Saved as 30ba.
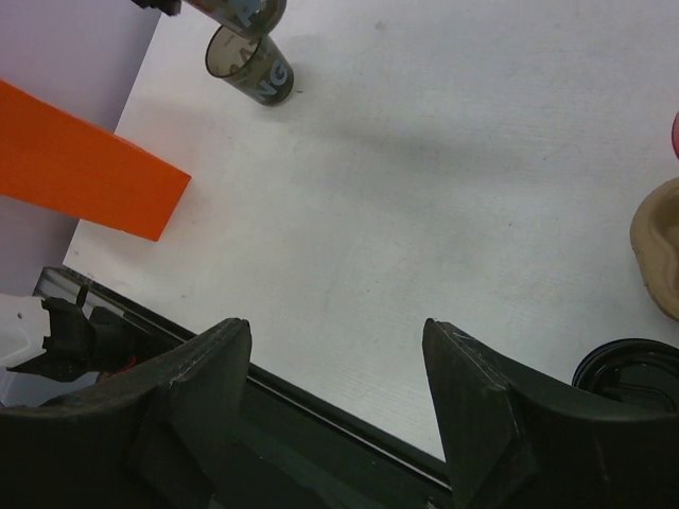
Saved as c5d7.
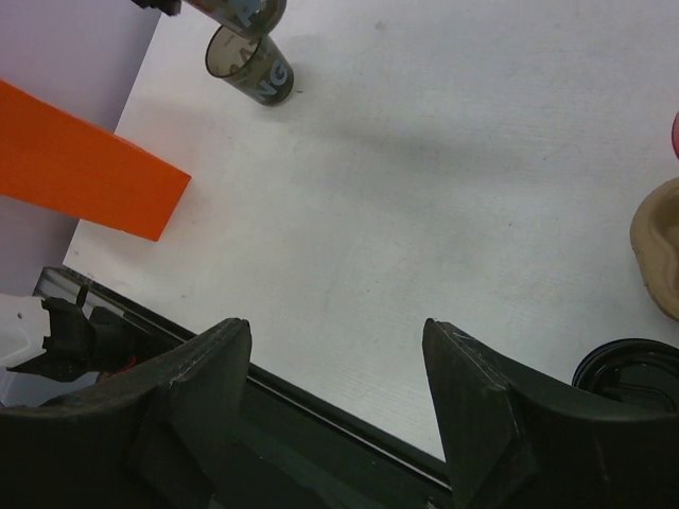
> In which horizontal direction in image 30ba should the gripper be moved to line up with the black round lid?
right
